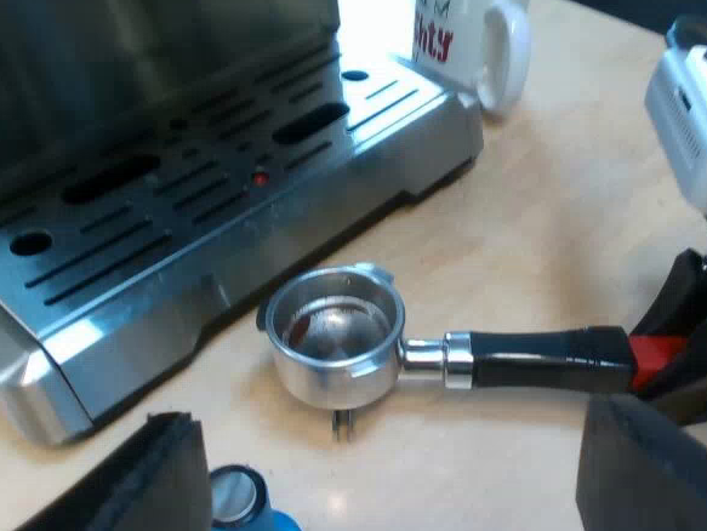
Input: Could you figure out which of the white mug at (x=469, y=39) and the metal holder at (x=336, y=336) is farther away?
Output: white mug
Input: What's the camera's distance to the spot at (x=686, y=72)? I need it in mm. Number only.
Output: 298
Input: Estimate the distance that separates the blue tamper at (x=251, y=530) and the metal holder at (x=336, y=336). I need it in mm. Number only.
Output: 108
Input: Report the point-to-point distance between the spot at (x=442, y=447) and the white mug at (x=469, y=39). I need it in mm. Number only.
Output: 301
Input: Quick one: depth of the spot at (x=442, y=447)? I need it in mm. Number only.
Output: 341
Input: What distance is the spot at (x=306, y=290) from the camera at? I need it in mm. Number only.
Output: 340
